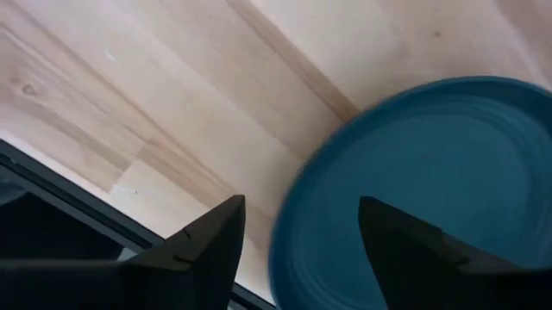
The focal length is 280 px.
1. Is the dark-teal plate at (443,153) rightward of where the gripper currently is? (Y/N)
Y
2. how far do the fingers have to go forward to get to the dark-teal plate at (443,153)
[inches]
2.5 in
